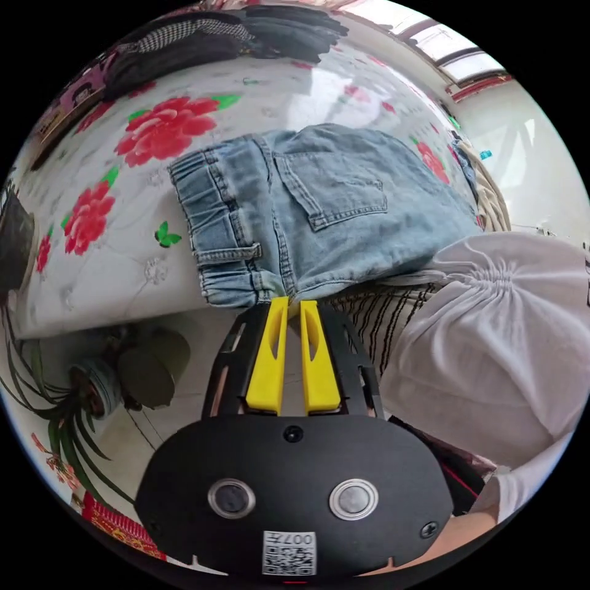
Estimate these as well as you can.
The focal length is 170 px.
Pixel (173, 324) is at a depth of 94.6 cm.
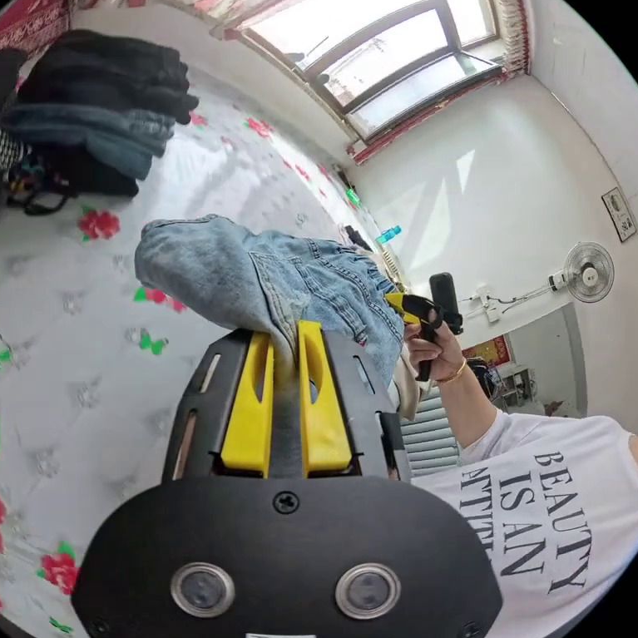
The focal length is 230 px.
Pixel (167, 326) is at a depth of 36.3 cm.
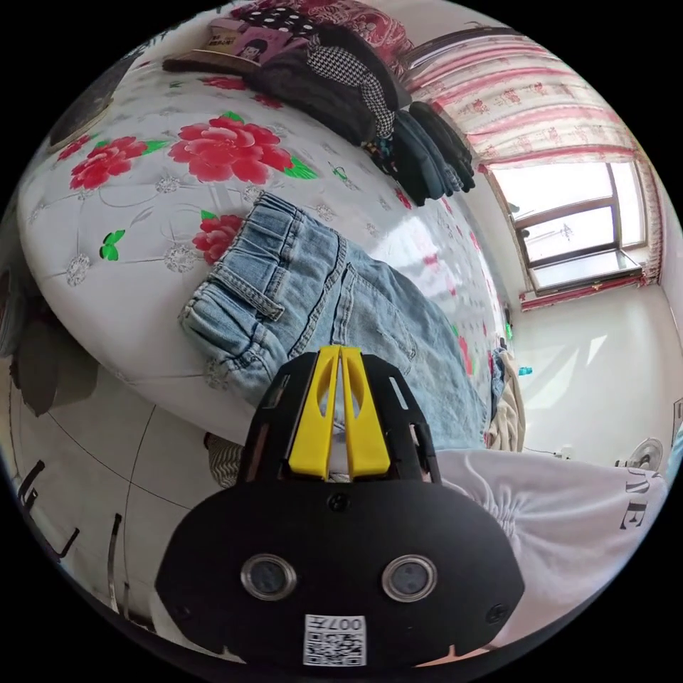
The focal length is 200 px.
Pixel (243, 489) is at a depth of 4.7 cm.
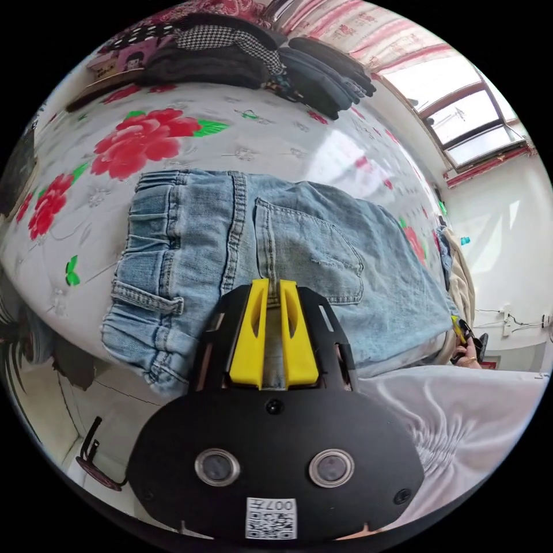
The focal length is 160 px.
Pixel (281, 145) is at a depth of 27.6 cm.
